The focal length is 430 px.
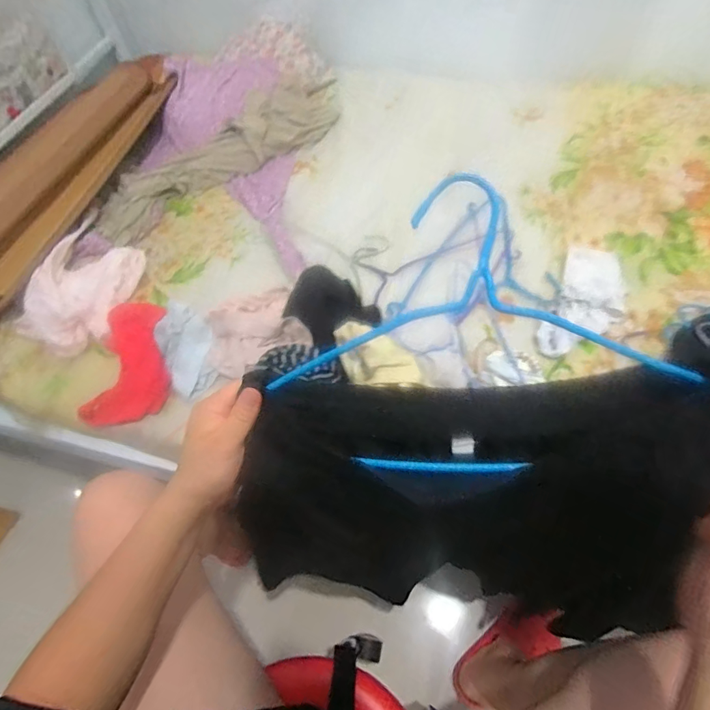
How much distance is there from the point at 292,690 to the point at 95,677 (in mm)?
317

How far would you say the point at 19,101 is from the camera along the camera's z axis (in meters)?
1.12

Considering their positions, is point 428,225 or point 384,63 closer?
point 428,225

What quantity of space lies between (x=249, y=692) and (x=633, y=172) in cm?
118.2

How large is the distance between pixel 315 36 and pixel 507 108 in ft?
2.00

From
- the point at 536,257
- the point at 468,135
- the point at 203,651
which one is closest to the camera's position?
the point at 203,651

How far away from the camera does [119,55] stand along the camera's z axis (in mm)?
1441

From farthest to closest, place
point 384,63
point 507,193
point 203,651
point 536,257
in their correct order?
1. point 384,63
2. point 507,193
3. point 536,257
4. point 203,651

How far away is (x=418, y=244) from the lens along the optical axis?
0.87m

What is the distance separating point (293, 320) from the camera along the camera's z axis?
69.6cm

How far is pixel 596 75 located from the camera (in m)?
1.15

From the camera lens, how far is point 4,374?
0.76 metres

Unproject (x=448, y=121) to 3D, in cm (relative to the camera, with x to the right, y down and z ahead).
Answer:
(23.9, -59.8, 110.2)

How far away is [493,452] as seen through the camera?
393 millimetres

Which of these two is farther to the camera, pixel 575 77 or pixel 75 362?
pixel 575 77

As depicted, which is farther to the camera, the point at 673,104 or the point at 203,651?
the point at 673,104

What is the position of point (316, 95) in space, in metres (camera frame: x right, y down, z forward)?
(-0.109, -0.741, 1.229)

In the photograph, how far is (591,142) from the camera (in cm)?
102.2

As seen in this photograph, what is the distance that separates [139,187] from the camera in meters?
0.99

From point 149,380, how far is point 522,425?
0.57 meters

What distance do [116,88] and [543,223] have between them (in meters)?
1.14

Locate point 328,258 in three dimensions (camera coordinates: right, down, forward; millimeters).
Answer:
(-52, -189, 847)

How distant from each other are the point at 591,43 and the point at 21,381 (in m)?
1.51
